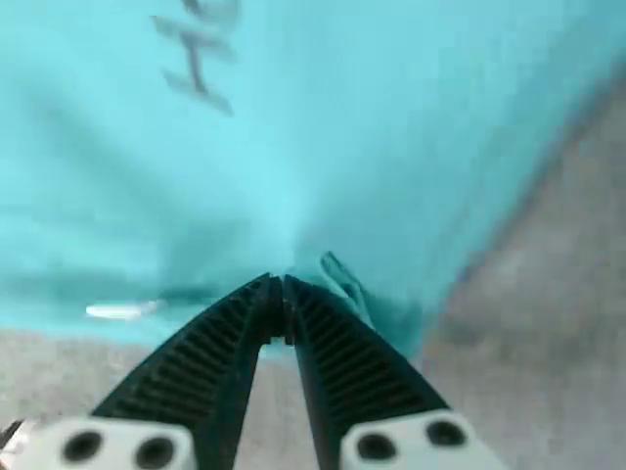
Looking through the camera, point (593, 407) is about 16.2 cm away.
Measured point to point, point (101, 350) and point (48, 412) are 8.3 cm apart.
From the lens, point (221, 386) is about 9.0 cm away.
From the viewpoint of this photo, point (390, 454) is 7.4 cm away.
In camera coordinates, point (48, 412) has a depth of 24.4 cm.
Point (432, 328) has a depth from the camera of 15.1 cm.
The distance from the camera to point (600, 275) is 12.8 cm.
